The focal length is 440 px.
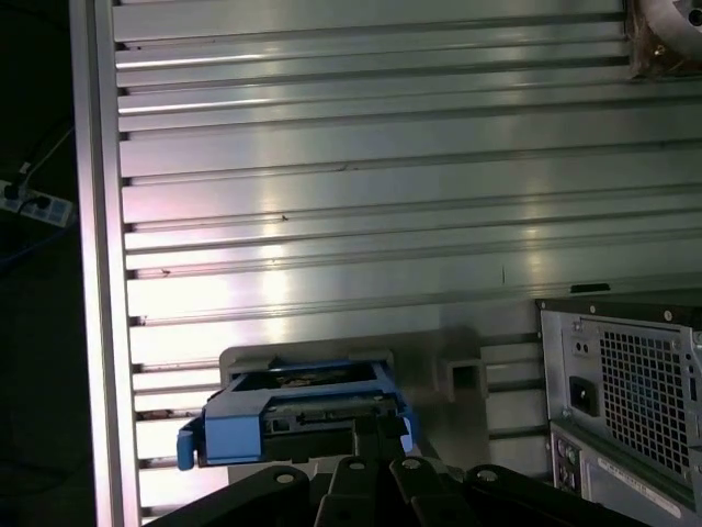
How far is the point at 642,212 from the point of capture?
1.251 feet

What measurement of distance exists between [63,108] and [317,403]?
4.419ft

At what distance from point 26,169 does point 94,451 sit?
113.9 cm

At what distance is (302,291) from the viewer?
14.65 inches

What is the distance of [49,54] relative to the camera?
1.21m

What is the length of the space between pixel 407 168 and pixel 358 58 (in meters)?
0.11

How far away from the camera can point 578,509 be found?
99 millimetres

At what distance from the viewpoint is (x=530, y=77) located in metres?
0.38

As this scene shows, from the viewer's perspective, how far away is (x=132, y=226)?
375 millimetres

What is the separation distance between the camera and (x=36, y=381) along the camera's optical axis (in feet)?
3.82

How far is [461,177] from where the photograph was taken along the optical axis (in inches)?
14.91

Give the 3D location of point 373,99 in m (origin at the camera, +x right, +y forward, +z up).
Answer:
(0.022, 0.380, 0.148)

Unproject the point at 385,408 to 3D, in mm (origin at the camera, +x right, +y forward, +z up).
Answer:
(19, 218, -70)

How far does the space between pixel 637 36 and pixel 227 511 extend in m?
0.47

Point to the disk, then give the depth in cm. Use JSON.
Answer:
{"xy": [297, 423], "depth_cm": 21.3}

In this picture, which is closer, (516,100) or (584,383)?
(584,383)

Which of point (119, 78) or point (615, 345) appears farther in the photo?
point (119, 78)
